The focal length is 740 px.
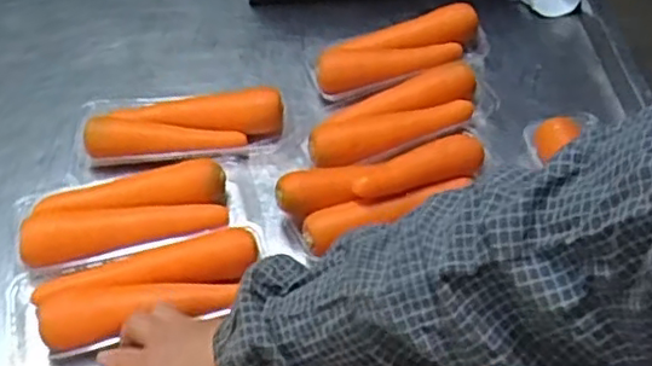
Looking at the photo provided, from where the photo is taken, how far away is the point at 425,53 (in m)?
0.892

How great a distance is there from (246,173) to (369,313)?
0.371 metres

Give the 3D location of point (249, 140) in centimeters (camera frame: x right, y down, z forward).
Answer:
(-8.5, -4.8, 81.9)

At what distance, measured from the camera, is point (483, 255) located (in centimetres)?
41.4

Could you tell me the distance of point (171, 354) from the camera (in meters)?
0.578

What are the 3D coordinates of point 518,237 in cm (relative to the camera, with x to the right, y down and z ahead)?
(10.2, 2.8, 39.8)

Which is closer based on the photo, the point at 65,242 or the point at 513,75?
the point at 65,242

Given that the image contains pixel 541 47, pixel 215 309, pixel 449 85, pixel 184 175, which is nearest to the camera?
pixel 215 309

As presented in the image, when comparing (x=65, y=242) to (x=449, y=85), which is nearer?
(x=65, y=242)

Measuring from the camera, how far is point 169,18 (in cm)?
98.3

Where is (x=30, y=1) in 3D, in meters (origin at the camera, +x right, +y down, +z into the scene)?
(-0.403, -0.248, 0.983)

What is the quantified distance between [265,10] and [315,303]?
1.947 feet

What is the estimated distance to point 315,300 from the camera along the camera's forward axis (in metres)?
0.495

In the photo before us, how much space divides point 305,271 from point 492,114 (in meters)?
0.400

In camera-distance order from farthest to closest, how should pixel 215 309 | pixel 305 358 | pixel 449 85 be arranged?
pixel 449 85, pixel 215 309, pixel 305 358

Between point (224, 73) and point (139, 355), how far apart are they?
1.350 ft

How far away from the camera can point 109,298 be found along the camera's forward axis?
2.196ft

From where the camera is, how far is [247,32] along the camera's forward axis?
959 mm

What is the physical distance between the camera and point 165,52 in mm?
923

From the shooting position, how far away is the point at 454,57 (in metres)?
0.911

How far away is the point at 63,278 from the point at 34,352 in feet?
0.221

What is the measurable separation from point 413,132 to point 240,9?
33.7cm

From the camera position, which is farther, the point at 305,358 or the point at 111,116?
the point at 111,116
